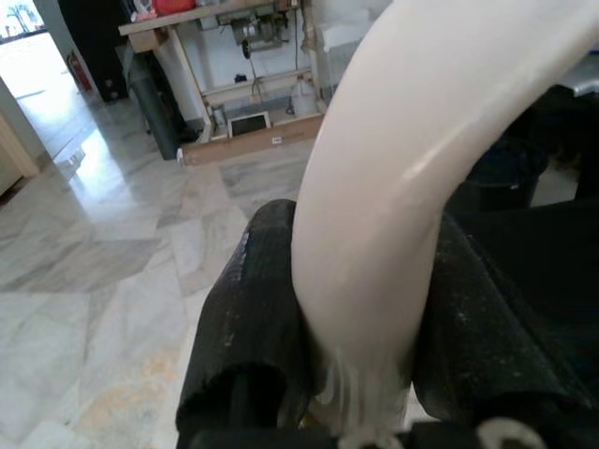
(1) Camera-to-pixel (506,181) range?
Solution: 917 mm.
(2) Estimate how far from the lens pixel (387,373) is.
Solution: 63 mm.
(3) depth of pixel (319,380)
Solution: 64 mm.
(4) How far from the camera would you say pixel (573,23) is?
Solution: 61 mm.
(5) Looking at this photo, what's the depth of pixel (116,410)?
Solution: 900 mm.
(6) Report the depth value at pixel (417,78).
Solution: 68 mm.
(7) Say the depth of pixel (489,75).
Solution: 64 mm.
(8) How much distance lies between pixel (506,181) and pixel (573,23), point to point?
Solution: 973 mm.
